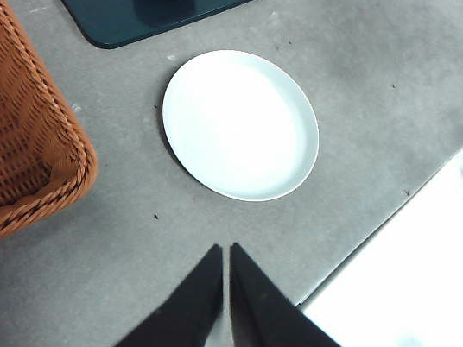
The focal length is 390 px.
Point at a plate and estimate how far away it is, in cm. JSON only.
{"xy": [239, 124], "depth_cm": 45.5}
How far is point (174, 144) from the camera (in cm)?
41.2
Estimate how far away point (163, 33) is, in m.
0.47
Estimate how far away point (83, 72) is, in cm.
41.8
